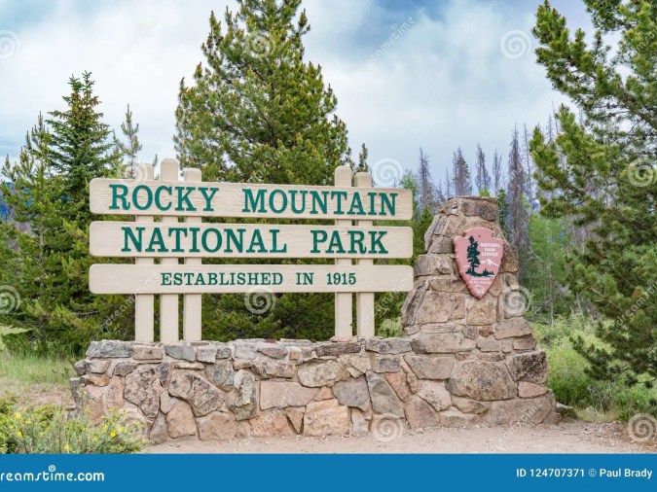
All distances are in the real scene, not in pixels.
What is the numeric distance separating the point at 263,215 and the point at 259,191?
0.93 feet

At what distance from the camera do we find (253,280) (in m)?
7.28

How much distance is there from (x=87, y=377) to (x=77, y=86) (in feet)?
30.0

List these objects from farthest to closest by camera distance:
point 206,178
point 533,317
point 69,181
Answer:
point 533,317, point 69,181, point 206,178

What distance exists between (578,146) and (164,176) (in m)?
4.76

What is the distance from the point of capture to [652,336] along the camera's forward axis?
7.11 meters

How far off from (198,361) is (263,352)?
2.34 ft

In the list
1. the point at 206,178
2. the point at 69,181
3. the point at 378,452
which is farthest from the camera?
the point at 69,181

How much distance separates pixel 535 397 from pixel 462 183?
32872 mm

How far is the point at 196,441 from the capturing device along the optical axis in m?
6.82

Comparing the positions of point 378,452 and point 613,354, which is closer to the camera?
point 378,452

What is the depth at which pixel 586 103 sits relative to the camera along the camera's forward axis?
28.6 feet

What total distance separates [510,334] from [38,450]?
5.37 m

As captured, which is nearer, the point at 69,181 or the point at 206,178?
the point at 206,178

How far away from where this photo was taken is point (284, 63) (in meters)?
10.9

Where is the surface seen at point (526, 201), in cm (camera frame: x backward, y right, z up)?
(-3111, 954, 214)

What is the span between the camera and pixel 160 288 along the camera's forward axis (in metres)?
7.05

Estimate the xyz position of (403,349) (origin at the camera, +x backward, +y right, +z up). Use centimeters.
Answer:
(-757, 88, -122)

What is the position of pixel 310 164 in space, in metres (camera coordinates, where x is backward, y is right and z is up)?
(-9.80, -0.27, 1.24)

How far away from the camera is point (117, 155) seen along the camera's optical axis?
13641 mm

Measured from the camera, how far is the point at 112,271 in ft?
22.7

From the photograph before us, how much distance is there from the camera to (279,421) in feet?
23.3

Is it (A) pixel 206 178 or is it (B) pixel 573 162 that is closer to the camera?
(B) pixel 573 162
